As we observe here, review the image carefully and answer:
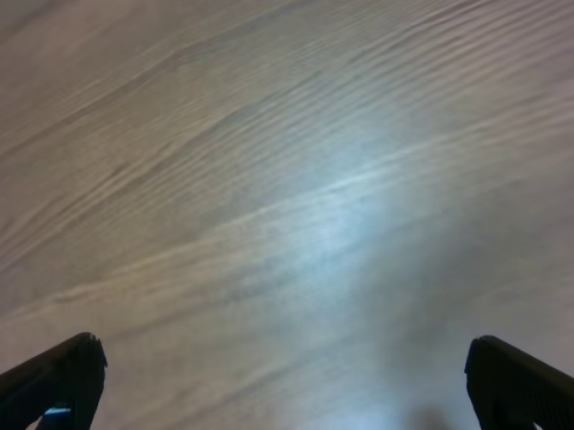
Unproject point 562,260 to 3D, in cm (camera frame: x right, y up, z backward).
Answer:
(26.4, -4.4, -36.9)

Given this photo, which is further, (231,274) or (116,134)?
(116,134)

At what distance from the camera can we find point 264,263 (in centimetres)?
43.8

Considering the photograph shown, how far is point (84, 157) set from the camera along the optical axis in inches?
19.74

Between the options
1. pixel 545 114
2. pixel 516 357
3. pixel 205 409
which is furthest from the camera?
pixel 205 409

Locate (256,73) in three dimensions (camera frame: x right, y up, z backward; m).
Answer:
(-0.035, 0.165, -0.451)

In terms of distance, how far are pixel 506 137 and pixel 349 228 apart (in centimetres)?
18.0

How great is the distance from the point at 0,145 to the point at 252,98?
1.222 ft

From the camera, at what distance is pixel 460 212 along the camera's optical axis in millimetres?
393

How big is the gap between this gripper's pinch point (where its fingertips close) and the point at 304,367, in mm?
352

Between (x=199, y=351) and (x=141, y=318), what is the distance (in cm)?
8.4

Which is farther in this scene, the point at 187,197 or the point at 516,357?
the point at 187,197

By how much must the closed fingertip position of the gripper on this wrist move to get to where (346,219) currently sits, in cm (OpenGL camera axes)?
(6.5, 3.0, -32.4)

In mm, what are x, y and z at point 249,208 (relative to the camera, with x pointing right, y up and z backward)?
(-43, 8, -445)

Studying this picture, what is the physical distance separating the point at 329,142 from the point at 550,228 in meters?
0.234

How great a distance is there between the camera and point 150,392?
46.2 cm

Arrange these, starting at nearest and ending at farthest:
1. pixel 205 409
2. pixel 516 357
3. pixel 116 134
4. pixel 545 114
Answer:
pixel 516 357 < pixel 545 114 < pixel 205 409 < pixel 116 134

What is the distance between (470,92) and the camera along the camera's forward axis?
39.6 centimetres

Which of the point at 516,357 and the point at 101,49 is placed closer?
the point at 516,357

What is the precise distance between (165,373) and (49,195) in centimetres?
28.0

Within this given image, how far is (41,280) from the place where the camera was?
0.507 meters

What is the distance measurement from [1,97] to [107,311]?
341 millimetres

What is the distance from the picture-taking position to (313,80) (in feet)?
1.426

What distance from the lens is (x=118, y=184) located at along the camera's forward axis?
0.487m

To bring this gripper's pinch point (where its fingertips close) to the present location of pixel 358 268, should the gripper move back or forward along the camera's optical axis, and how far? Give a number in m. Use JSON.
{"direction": "forward", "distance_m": 0.319}

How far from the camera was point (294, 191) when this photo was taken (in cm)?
43.4

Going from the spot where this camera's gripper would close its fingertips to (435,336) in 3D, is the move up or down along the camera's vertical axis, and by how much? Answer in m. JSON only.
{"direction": "down", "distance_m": 0.088}
